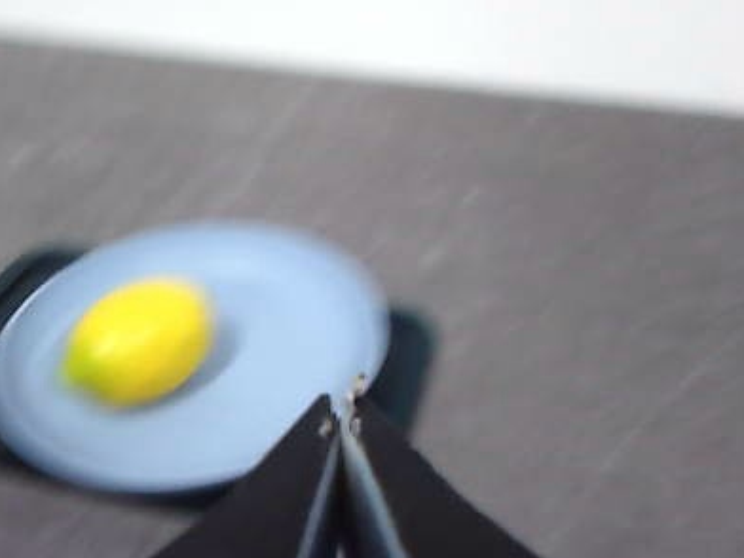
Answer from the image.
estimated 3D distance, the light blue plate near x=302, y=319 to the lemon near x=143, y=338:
105mm
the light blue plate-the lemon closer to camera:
the lemon
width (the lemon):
76mm
